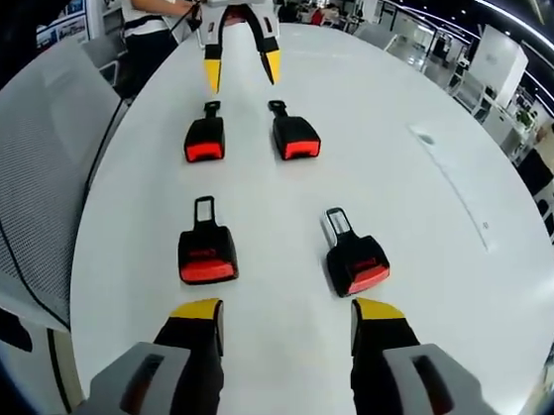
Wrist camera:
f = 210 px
the surface at 321,207 camera distance: 0.228 m
measured depth of the surface at 421,291: 0.176 m
farther item, the surface at 203,85 vs the surface at 114,163: The surface at 203,85
distance camera to the surface at 274,175: 0.249 m
viewer distance to the surface at 267,148: 0.277 m
